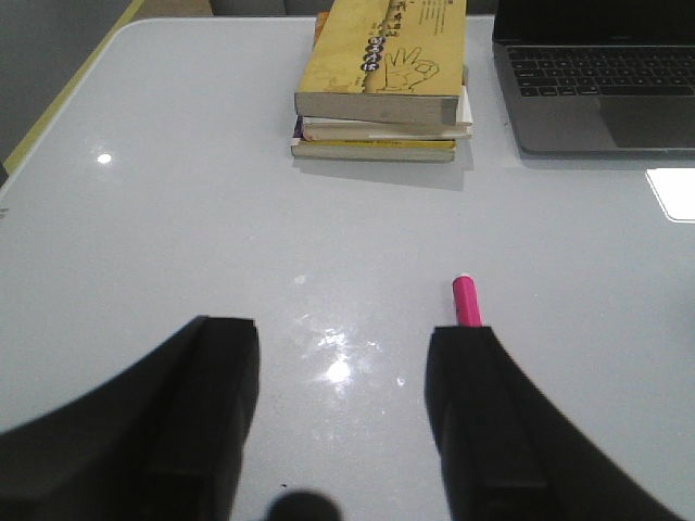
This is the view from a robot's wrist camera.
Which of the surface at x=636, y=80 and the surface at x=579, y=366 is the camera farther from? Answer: surface at x=636, y=80
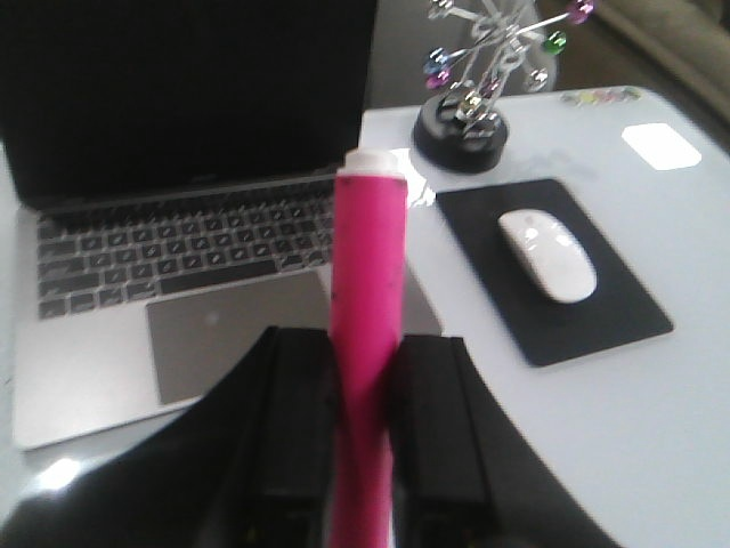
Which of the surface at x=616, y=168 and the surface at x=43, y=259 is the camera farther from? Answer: surface at x=616, y=168
